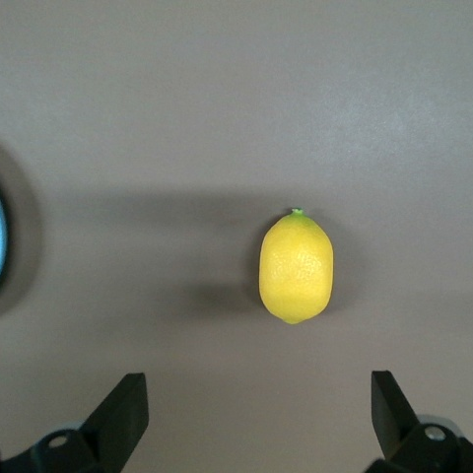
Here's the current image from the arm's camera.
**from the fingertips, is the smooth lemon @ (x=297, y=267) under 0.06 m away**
No.

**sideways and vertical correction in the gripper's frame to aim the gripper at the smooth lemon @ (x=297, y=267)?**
Right 0.021 m / up 0.023 m.

